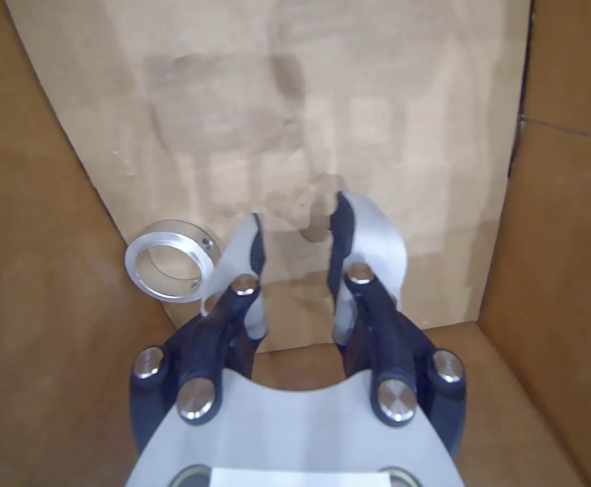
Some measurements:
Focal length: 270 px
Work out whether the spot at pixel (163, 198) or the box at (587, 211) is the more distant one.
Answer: The spot at pixel (163, 198)
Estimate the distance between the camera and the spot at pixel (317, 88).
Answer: 10.8 cm
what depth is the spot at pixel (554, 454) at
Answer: 12.2 cm
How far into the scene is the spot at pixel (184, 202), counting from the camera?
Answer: 13.8 cm
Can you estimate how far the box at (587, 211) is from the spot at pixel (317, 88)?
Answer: 12.3 cm
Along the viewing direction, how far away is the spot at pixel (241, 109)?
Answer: 11.3 cm
